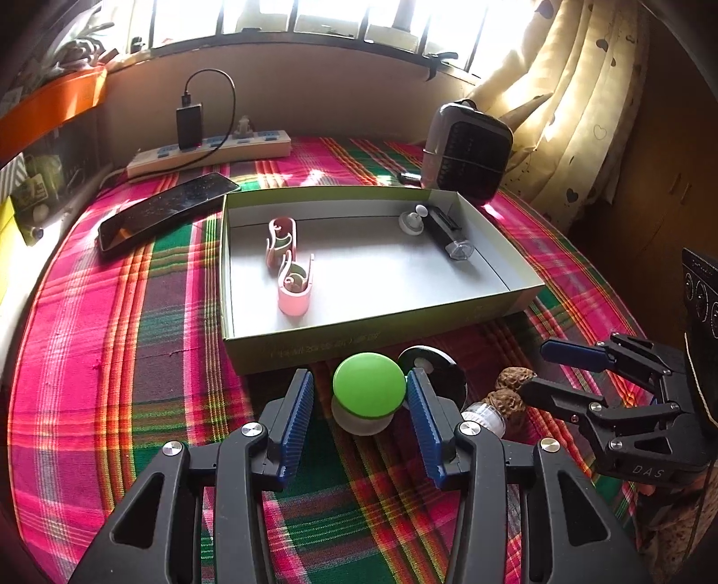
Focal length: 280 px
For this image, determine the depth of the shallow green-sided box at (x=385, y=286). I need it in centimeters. Around 20.7 centimeters.
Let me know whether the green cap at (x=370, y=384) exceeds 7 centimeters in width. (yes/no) No.
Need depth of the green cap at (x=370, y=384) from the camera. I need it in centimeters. Around 11.0 centimeters.
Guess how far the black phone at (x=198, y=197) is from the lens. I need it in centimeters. Around 23.3 centimeters.
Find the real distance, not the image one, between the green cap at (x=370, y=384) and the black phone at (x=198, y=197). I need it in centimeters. Around 25.2 centimeters.
